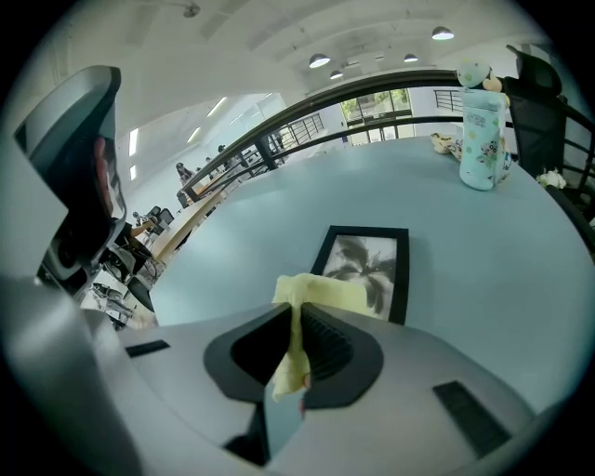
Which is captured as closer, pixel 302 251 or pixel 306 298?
pixel 306 298

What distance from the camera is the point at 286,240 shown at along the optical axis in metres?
0.252

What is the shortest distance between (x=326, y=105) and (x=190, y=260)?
35.46 inches

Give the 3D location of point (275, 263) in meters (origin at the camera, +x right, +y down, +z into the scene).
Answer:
(-0.035, 0.052, 0.222)

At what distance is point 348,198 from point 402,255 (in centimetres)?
16.0

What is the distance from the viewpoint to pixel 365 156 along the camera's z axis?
1.251 ft

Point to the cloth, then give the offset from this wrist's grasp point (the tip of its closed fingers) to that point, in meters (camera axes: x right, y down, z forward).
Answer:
(312, 296), offset (0.020, 0.001, 0.004)

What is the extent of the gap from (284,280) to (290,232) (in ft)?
0.501

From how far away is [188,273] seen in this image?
1.036 feet

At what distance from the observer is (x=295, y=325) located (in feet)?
0.316

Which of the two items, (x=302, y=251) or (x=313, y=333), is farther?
(x=302, y=251)

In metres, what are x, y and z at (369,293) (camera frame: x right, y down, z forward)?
(0.077, 0.065, 0.130)

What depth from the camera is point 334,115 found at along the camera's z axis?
15.912 ft

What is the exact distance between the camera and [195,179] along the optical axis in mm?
1361

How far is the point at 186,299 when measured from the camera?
0.795ft

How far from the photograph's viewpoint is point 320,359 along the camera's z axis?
0.072m

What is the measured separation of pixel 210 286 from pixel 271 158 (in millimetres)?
928

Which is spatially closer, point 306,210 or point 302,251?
point 302,251

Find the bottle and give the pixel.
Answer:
(481, 137)
